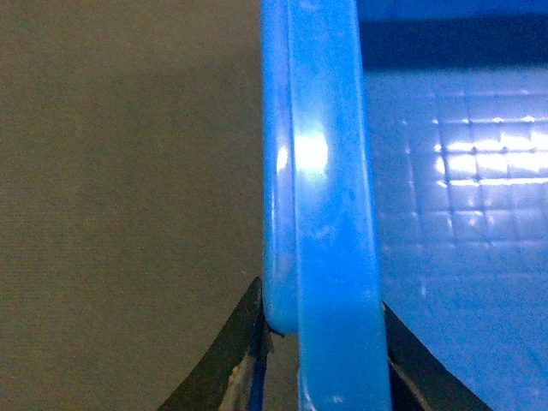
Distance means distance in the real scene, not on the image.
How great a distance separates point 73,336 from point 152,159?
0.406ft

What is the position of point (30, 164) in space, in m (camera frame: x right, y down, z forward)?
(-0.176, -0.034, 0.240)

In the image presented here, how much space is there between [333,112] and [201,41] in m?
0.23

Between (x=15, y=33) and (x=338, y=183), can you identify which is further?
(x=15, y=33)

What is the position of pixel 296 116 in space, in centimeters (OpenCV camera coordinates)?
(0.3, -2.0, 7.2)

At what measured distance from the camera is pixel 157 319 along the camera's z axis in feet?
0.71

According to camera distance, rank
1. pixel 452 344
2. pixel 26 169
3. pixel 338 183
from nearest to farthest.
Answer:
pixel 338 183, pixel 452 344, pixel 26 169

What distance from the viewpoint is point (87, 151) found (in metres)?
0.24

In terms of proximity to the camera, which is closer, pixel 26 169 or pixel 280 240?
pixel 280 240

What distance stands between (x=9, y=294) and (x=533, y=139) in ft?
1.18

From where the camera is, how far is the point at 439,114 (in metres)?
0.24

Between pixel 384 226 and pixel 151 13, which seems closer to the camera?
pixel 384 226

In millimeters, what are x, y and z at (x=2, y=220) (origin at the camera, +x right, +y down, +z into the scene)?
(-187, 5, 231)

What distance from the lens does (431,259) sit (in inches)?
8.55

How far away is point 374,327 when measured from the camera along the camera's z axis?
0.06m

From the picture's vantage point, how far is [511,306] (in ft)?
0.70

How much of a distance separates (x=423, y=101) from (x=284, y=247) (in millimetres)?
211

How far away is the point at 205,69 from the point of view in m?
0.25

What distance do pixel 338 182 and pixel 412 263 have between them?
0.554 ft

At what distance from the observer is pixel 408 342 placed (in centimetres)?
7.6

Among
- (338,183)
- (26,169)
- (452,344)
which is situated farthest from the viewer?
(26,169)

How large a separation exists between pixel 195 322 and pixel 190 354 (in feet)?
0.06

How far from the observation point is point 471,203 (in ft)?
0.74
